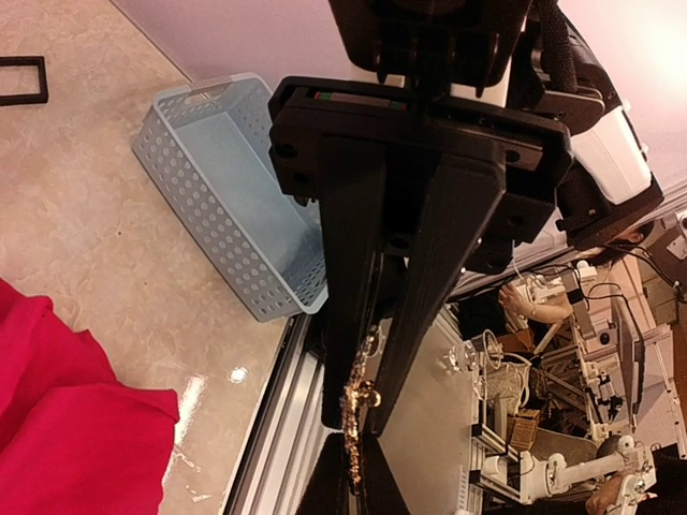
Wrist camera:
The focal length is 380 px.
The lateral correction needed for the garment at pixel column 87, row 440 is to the left.
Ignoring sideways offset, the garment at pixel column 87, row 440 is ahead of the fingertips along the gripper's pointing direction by 0.060m.
